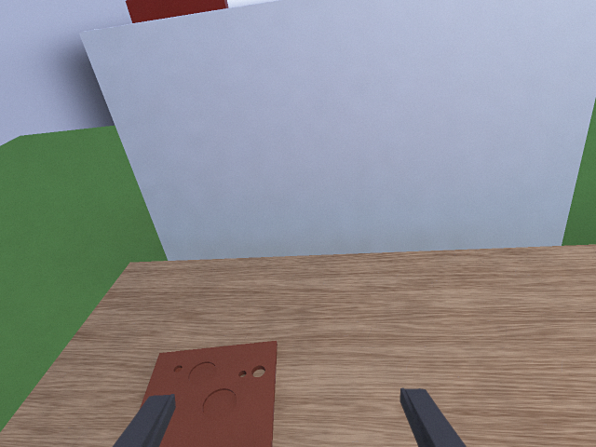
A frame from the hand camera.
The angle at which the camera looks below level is 31 deg.
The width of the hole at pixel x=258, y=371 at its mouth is 22 mm.
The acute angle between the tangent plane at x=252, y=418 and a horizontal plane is 0 deg.
